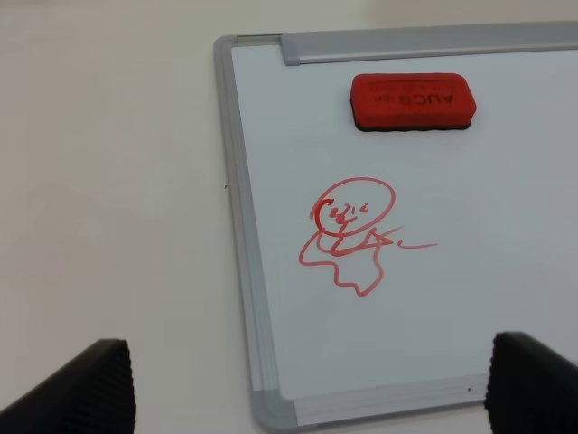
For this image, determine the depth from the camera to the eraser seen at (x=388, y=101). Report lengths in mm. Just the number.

491

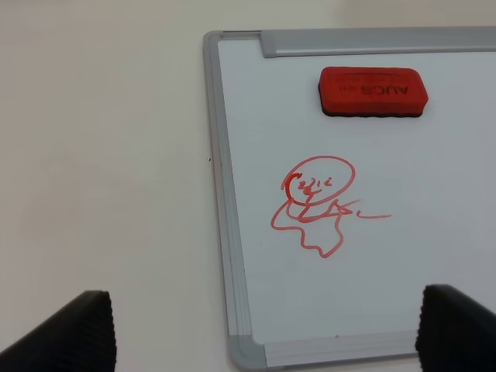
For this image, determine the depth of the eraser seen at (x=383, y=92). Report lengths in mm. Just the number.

494

